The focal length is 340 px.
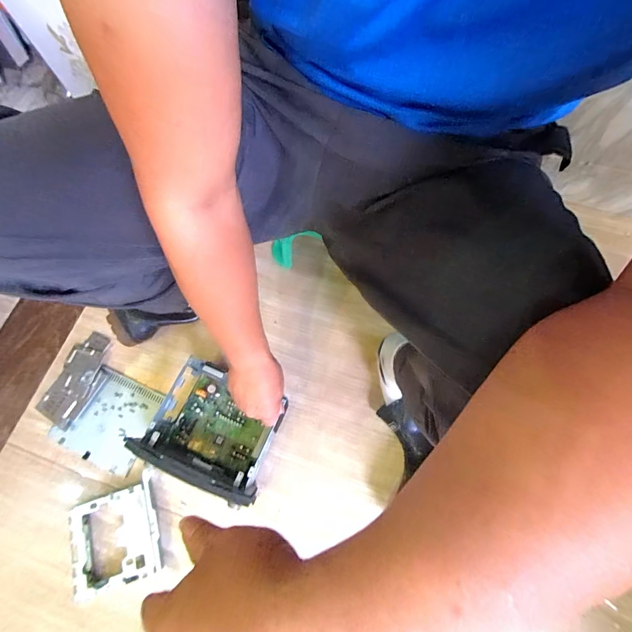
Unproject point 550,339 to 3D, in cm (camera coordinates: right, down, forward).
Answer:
(11.5, 1.1, 16.5)

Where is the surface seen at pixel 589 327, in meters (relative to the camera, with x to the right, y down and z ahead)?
(0.133, 0.006, 0.164)

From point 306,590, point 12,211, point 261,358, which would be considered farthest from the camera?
point 261,358

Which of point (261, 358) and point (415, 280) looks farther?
point (261, 358)

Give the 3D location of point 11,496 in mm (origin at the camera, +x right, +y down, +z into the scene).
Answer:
(-547, 323, 606)

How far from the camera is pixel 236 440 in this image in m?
0.610

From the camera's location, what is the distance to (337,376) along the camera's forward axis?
0.661 metres

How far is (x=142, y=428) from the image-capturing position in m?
0.644

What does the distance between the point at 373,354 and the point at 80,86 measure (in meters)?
0.840

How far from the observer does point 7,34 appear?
2.769 feet

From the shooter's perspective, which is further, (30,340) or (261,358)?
(30,340)

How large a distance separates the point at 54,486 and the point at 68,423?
0.108 m

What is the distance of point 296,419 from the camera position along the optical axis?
0.638 metres

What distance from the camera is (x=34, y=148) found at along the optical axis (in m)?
0.280

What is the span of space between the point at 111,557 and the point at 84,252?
1.798ft

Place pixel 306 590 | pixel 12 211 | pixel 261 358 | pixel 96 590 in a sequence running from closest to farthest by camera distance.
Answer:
pixel 306 590, pixel 12 211, pixel 261 358, pixel 96 590

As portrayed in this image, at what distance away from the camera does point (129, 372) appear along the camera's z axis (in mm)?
674

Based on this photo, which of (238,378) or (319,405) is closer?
(238,378)

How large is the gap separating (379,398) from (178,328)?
428 millimetres

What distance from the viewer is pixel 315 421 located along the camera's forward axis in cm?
63.4

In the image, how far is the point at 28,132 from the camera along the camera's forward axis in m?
0.278

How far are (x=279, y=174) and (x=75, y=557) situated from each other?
67.1cm

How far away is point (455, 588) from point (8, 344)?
2.988 ft
